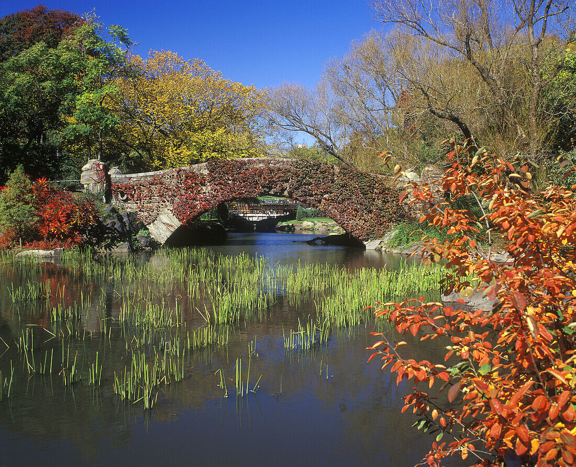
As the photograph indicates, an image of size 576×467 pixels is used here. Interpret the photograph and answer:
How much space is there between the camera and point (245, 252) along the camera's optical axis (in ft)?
54.4

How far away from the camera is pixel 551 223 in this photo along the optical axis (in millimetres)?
2227

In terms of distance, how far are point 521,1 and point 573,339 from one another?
1605 centimetres

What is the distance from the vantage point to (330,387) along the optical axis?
4.73 metres

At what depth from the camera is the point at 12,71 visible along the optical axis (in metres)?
23.8

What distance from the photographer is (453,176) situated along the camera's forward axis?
9.41 ft

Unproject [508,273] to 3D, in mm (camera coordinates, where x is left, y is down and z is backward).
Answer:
(-1014, 183, -2148)

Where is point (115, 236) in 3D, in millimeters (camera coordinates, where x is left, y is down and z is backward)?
(6191, 113, -16734)

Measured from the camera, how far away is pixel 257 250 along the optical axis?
18.1m

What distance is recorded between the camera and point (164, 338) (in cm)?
614

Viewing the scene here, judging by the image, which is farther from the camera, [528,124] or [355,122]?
[355,122]

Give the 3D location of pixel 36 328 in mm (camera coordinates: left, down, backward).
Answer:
(3486, 1313, -6461)

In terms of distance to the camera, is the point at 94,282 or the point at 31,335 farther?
the point at 94,282

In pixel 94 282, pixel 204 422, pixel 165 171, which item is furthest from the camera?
pixel 165 171

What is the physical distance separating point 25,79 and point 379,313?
79.7ft

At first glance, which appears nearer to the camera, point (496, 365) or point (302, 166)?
point (496, 365)

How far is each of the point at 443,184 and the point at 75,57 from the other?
2557cm

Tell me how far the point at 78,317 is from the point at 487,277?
6207 mm

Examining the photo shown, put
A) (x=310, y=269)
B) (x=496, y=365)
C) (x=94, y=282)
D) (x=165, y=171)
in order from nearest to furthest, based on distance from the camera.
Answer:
(x=496, y=365) → (x=94, y=282) → (x=310, y=269) → (x=165, y=171)

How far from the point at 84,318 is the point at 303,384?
396cm

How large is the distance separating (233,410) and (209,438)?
1.62ft

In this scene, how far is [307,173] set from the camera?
18.7 meters

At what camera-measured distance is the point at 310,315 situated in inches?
293
